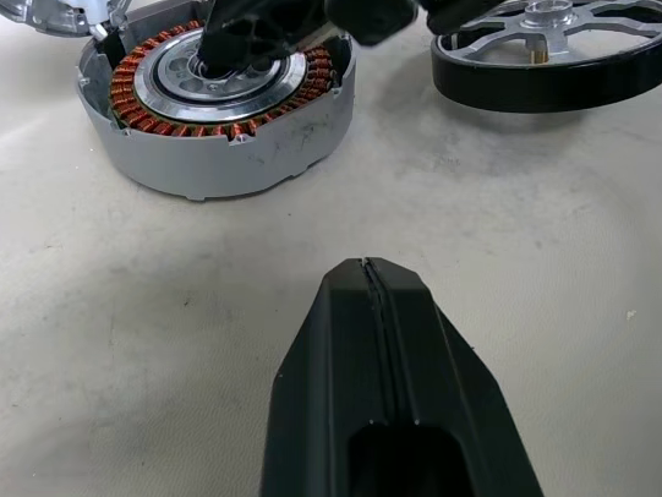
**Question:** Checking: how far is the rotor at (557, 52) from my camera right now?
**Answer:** 152 mm.

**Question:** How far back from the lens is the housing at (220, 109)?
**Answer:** 150 mm.

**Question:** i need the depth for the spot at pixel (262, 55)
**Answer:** 140 mm.

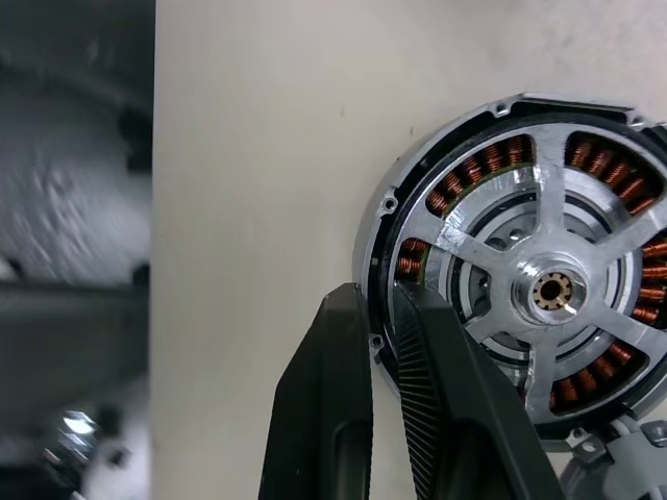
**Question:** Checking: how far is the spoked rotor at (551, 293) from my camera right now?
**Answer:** 110 mm.

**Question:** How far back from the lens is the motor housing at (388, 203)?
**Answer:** 117 mm.

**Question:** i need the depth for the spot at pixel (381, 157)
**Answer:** 127 mm.

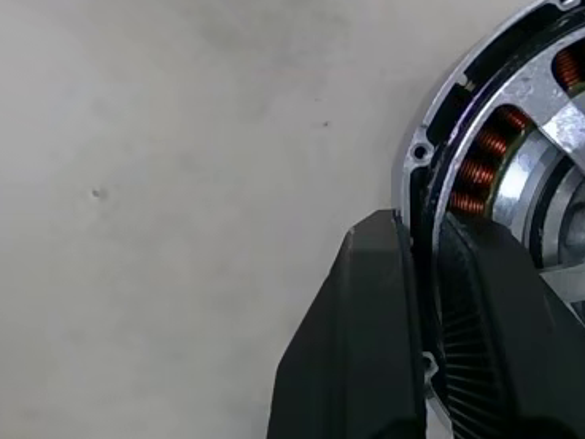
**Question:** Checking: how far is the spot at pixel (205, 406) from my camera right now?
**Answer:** 125 mm.

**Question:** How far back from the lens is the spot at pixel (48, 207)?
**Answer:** 124 mm.

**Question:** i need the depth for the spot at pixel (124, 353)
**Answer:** 124 mm.

